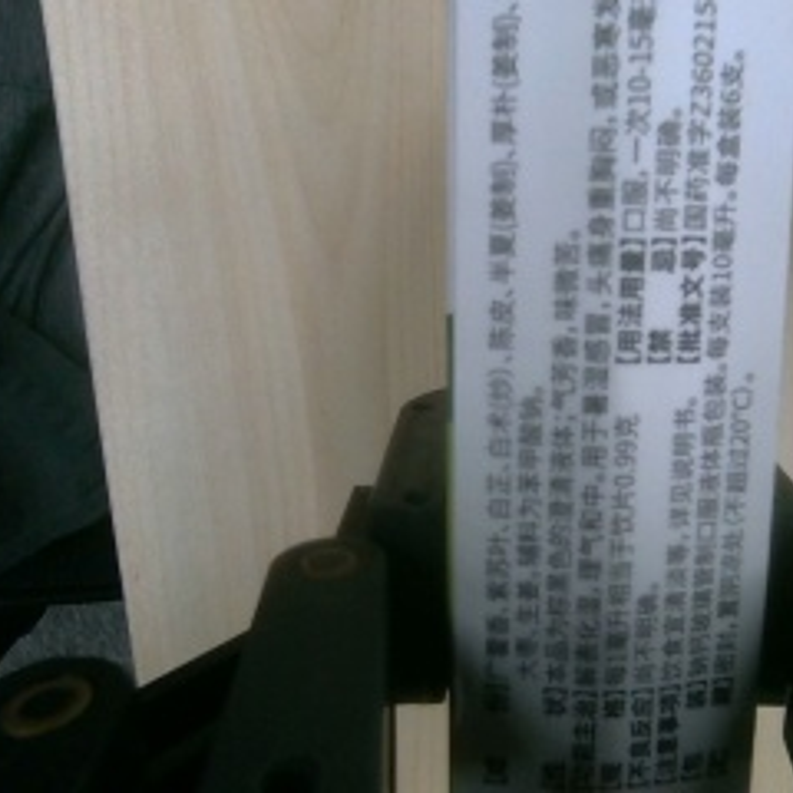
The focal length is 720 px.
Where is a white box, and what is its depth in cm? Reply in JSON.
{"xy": [619, 332], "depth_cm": 6.7}
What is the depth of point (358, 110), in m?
0.172
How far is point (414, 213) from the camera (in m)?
0.177
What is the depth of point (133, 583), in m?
0.194
